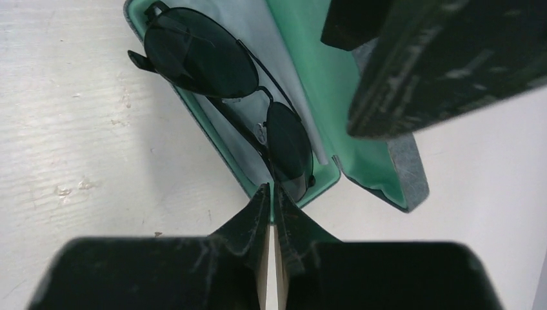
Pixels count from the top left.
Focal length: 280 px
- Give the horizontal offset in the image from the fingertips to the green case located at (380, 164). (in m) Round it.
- Right by 0.06 m.
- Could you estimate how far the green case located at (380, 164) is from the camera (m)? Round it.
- 0.16 m.
